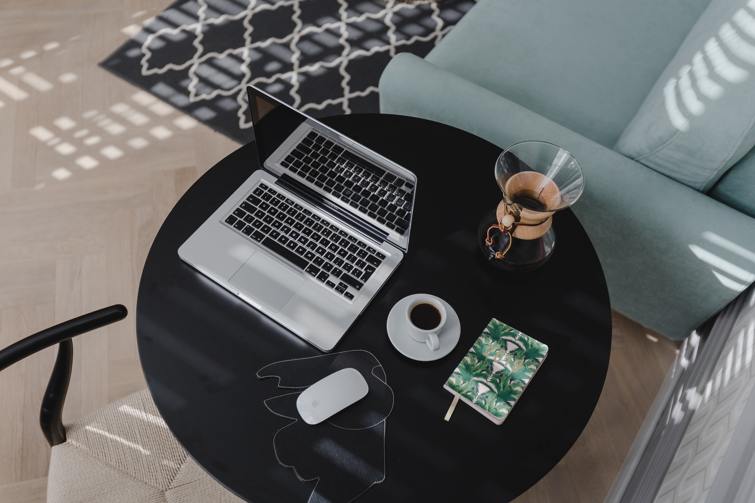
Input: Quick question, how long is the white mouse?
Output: 0.111 meters.
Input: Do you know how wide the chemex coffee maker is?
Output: 0.124 meters.
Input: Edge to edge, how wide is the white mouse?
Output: 0.055 meters.
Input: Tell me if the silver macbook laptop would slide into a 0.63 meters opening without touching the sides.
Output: Yes.
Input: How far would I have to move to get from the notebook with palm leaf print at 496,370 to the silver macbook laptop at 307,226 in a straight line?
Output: 0.390 meters.
